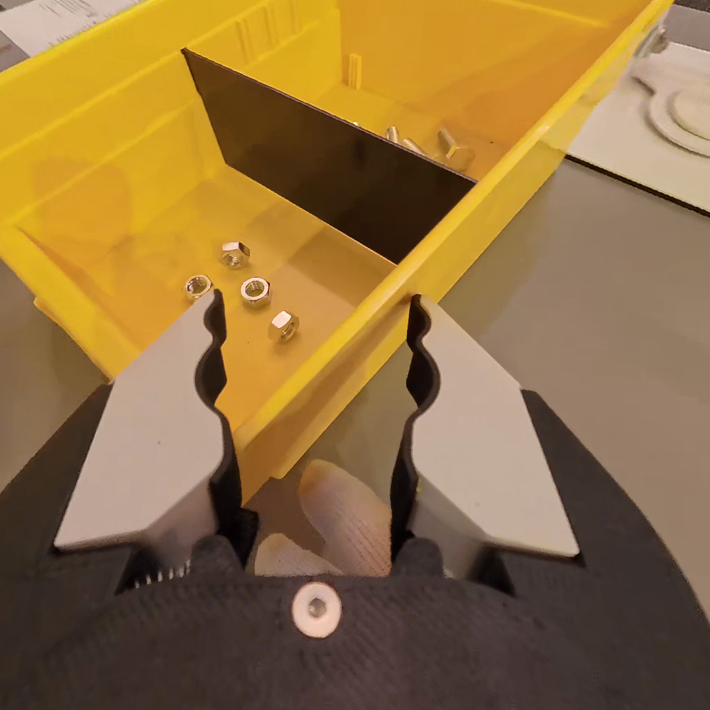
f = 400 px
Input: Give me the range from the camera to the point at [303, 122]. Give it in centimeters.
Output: 19.0
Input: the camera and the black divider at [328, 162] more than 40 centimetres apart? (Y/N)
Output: N
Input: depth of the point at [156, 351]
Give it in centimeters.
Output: 9.6
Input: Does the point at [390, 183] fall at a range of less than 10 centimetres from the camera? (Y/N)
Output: N
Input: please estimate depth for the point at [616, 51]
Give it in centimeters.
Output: 16.4
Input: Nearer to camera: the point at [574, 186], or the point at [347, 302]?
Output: point at [347, 302]
